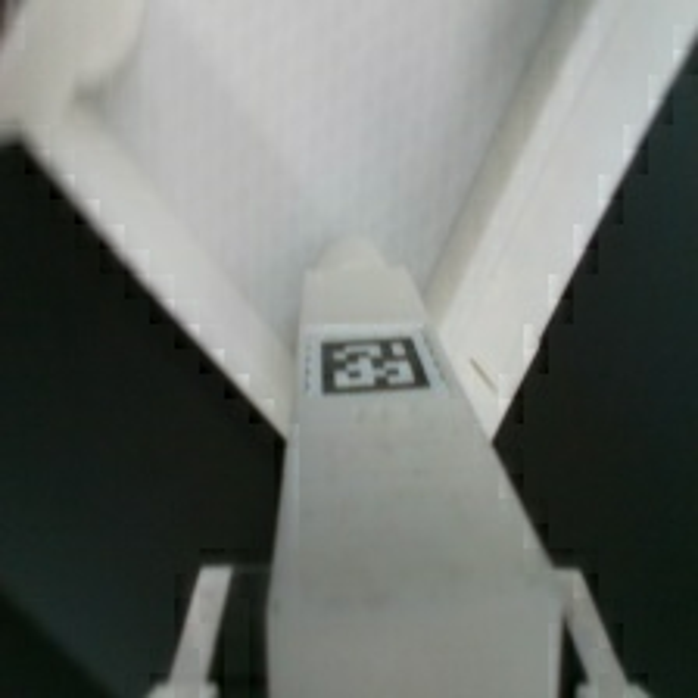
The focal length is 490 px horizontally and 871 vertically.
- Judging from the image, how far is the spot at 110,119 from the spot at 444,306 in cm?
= 11.4
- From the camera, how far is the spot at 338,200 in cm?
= 17.2
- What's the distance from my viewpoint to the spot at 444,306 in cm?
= 15.8
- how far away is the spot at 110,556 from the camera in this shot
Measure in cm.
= 19.3
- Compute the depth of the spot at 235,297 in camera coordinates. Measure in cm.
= 17.3
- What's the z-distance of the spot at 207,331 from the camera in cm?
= 15.3
